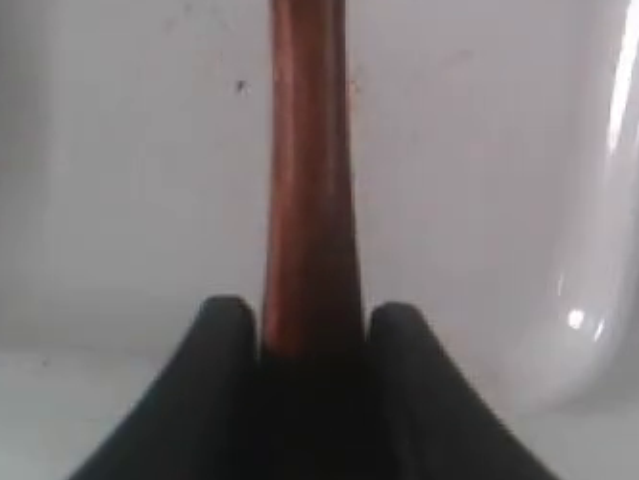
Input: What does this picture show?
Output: A dark gripper is around the end of a long reddish-brown object, above a glossy white surface with a raised, rounded edge and a few small dark specks.
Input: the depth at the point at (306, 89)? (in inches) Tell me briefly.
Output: Its depth is about 4.1 inches.
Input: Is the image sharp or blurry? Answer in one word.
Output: Blurry
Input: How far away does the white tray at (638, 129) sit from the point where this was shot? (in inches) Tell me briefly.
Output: It's about 9.6 inches away.
